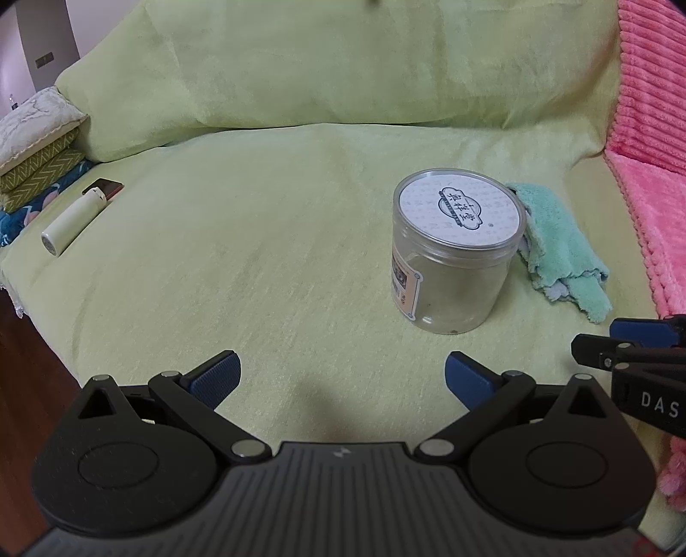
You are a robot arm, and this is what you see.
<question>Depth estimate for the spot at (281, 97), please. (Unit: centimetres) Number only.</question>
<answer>54</answer>
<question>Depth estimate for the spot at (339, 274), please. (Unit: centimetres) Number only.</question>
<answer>27</answer>
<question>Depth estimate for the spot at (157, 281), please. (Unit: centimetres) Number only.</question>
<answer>31</answer>
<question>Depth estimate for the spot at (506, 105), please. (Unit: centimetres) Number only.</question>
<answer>40</answer>
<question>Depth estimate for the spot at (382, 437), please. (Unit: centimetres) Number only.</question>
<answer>18</answer>
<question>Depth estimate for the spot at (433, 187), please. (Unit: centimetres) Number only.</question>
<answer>20</answer>
